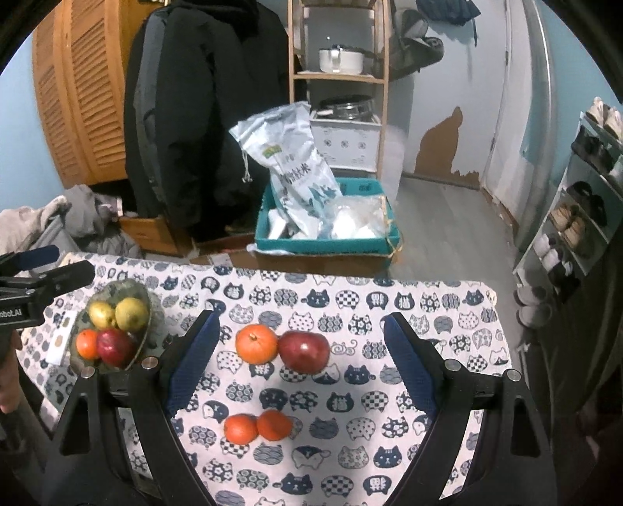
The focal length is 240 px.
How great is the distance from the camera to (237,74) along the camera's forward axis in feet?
1.585

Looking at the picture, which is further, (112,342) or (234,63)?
(234,63)

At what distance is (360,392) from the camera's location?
30.5 centimetres

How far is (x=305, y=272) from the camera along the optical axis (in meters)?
0.622

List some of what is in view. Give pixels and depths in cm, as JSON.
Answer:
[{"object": "tablecloth", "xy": [428, 311], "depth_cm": 37.8}, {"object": "big orange", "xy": [256, 343], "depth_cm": 31.5}, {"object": "red apple", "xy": [304, 352], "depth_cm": 29.8}]

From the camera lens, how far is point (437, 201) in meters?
1.326

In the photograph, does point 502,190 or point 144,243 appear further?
point 502,190

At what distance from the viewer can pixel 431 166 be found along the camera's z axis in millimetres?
1441

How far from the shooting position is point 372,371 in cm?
32.8

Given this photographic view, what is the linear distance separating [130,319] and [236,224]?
2.217ft

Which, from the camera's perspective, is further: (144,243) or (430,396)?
(144,243)

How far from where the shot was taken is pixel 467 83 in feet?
3.143

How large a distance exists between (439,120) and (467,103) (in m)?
0.262

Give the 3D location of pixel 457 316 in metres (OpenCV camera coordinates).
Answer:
(0.287, 0.119, 0.362)

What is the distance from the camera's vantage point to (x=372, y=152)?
0.690 meters

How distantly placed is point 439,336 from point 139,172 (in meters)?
0.885

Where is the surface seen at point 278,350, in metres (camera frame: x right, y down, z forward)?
(-0.032, 0.141, 0.323)

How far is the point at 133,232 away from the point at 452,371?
1.214m
